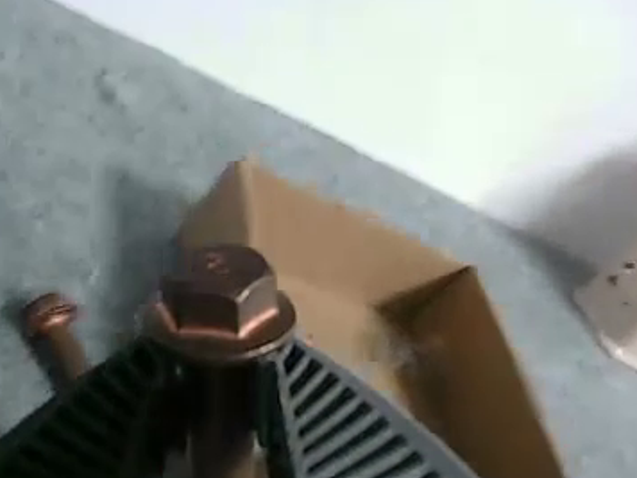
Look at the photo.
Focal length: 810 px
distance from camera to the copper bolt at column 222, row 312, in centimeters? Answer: 11.2 centimetres
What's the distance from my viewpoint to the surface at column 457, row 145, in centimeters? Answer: 62.2 centimetres
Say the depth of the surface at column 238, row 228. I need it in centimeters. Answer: 32.9 centimetres
